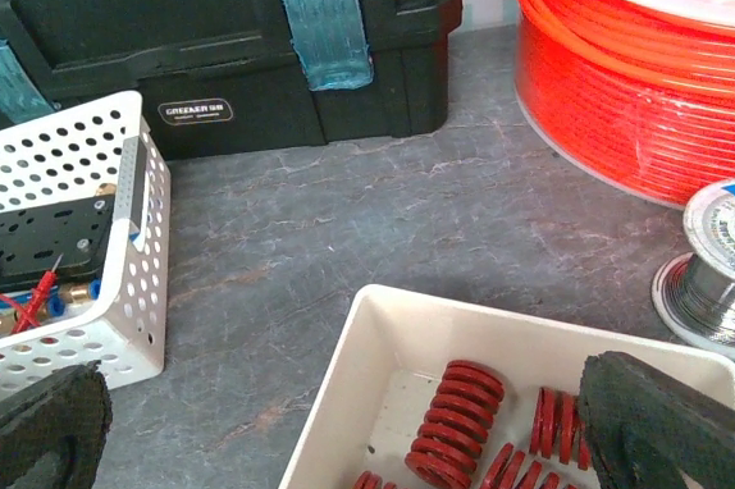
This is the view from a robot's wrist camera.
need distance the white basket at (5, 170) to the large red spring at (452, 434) roughly 0.385 m
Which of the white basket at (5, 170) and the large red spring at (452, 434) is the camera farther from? The white basket, by depth.
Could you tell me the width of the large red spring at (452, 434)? I'd estimate 0.027 m.
